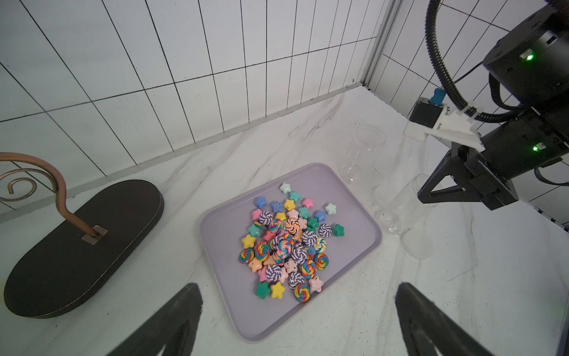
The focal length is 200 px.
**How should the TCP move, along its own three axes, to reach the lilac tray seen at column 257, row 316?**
54mm to the left; 216mm down; 115mm forward.

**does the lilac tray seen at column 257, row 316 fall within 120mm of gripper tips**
No.

